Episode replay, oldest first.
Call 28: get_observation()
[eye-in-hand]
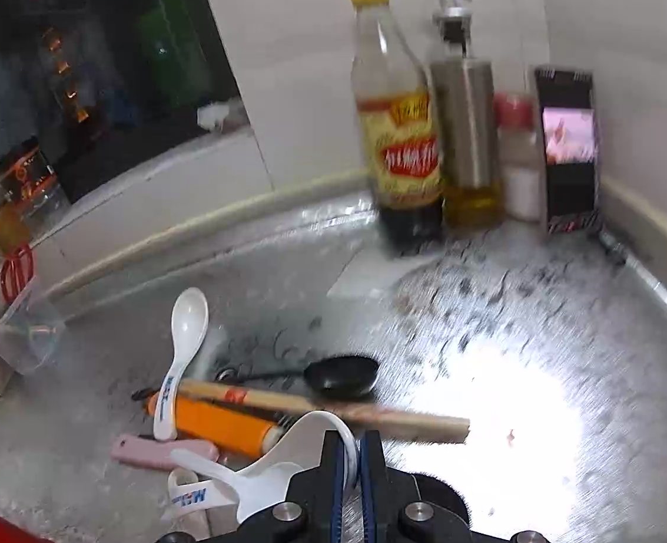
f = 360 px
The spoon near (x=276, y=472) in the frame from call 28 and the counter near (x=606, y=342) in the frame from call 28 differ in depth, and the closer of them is the spoon.
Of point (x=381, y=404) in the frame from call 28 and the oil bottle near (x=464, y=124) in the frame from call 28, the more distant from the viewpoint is the oil bottle near (x=464, y=124) in the frame from call 28.
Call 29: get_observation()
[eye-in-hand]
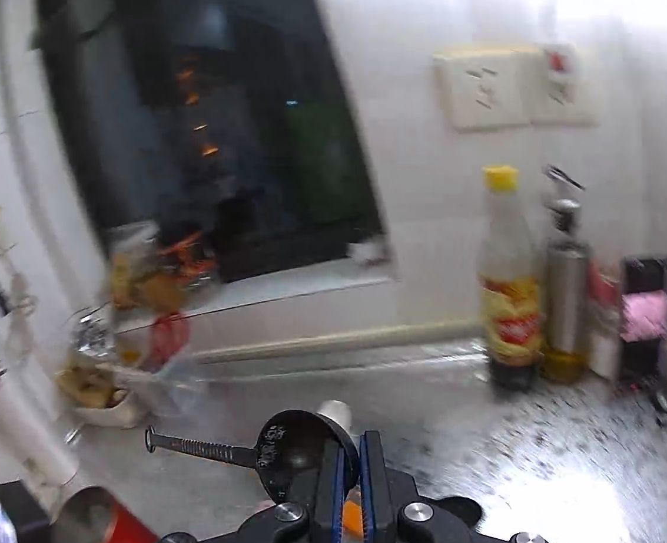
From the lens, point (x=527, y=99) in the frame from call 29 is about 31.6 cm away.
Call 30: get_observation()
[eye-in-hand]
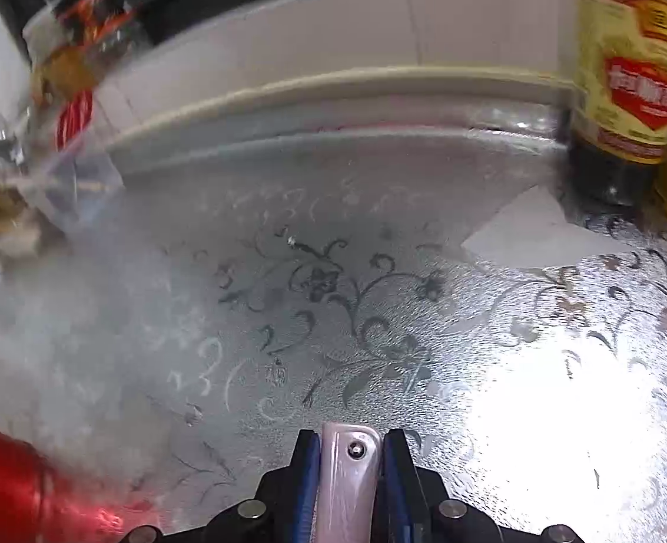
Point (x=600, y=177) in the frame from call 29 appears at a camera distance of 32.3 cm.
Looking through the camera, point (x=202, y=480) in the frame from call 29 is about 36.5 cm away.
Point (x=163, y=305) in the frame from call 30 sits 21.0 cm from the camera.
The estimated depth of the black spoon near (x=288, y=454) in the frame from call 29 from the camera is 11.8 cm.
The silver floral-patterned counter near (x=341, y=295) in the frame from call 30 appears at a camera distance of 17.6 cm.
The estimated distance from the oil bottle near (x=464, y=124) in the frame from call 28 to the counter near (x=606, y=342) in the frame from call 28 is 21.3 cm.
